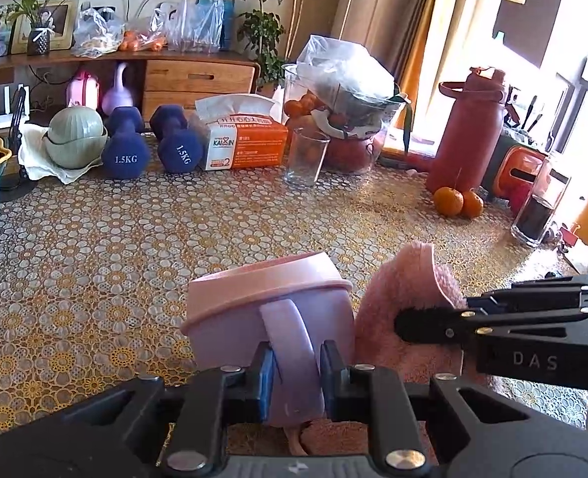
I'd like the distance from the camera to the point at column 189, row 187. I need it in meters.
0.488
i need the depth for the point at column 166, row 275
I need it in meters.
0.339
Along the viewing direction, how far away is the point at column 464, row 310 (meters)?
0.197
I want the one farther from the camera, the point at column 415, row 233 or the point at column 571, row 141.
point at column 571, row 141
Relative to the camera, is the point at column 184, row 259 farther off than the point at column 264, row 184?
Nope
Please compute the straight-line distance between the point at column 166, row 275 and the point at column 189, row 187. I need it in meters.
0.183
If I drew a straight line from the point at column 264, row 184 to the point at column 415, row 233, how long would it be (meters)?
0.230
